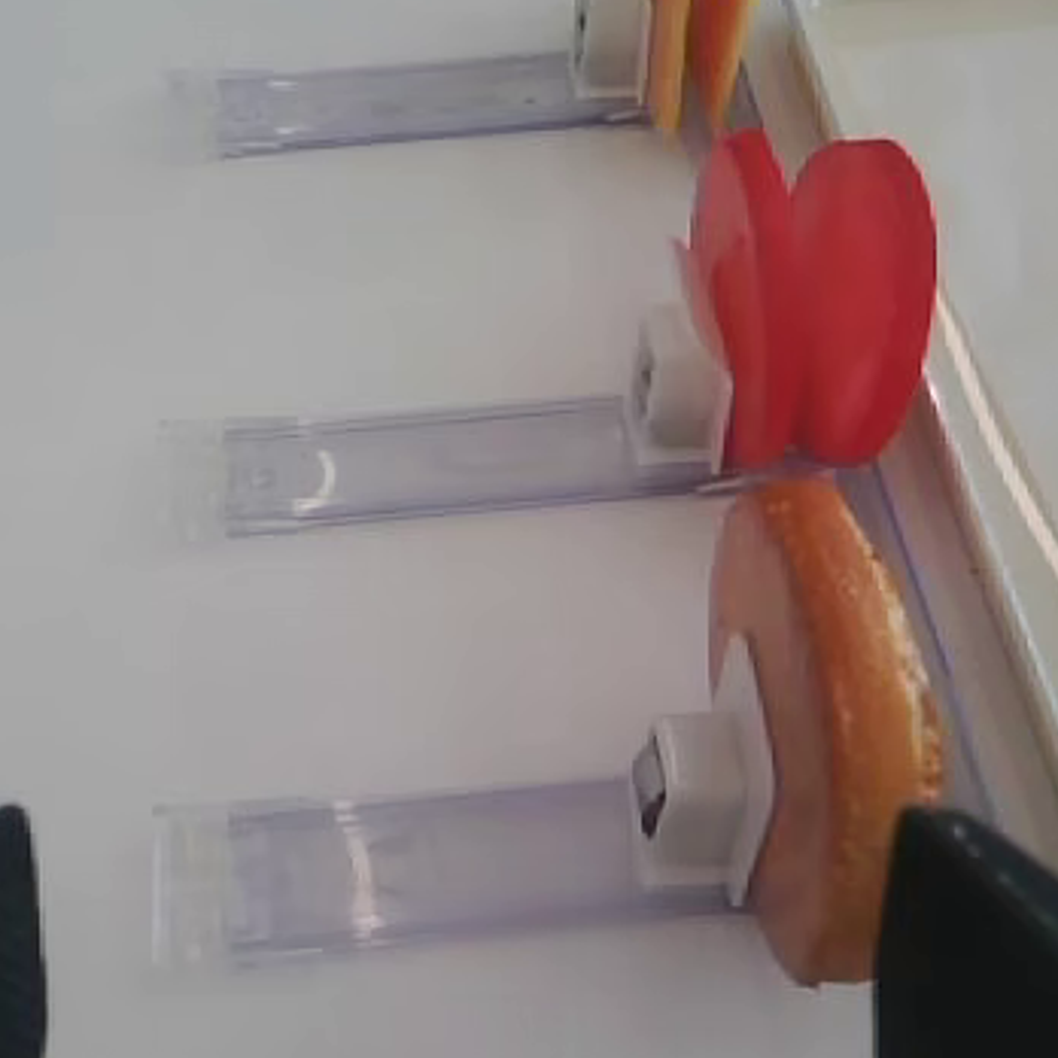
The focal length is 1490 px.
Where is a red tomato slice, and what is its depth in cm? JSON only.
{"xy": [864, 232], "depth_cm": 33.8}
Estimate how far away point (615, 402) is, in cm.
40.8
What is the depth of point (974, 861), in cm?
10.4
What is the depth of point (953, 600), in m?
0.369
